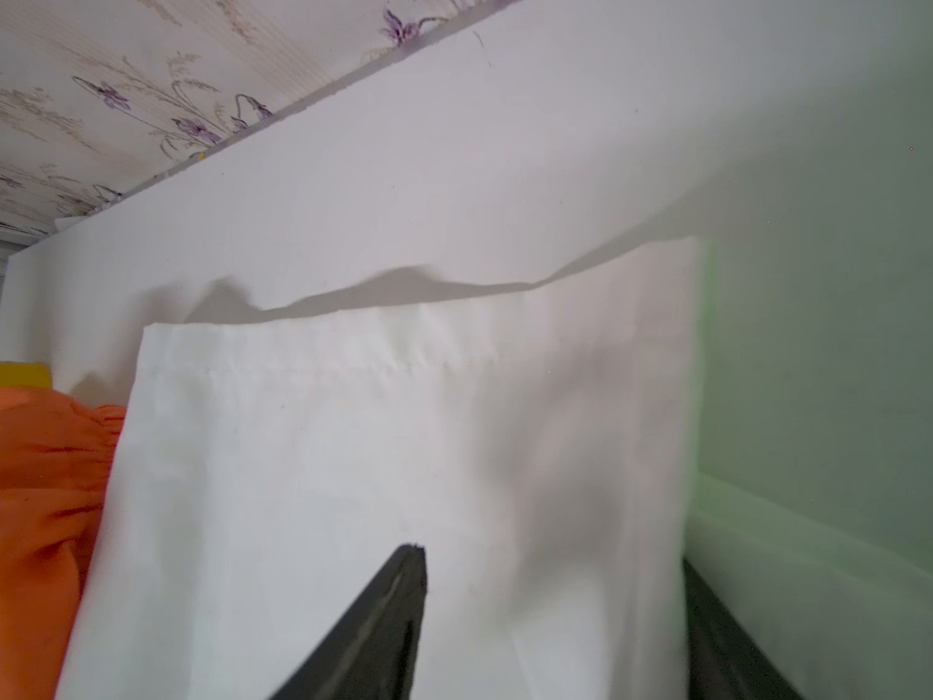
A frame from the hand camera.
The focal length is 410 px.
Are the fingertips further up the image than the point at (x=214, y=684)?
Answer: yes
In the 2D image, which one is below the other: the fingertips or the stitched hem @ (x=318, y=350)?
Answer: the fingertips
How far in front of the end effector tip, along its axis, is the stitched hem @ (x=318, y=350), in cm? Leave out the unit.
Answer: 7.4
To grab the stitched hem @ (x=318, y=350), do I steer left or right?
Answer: left
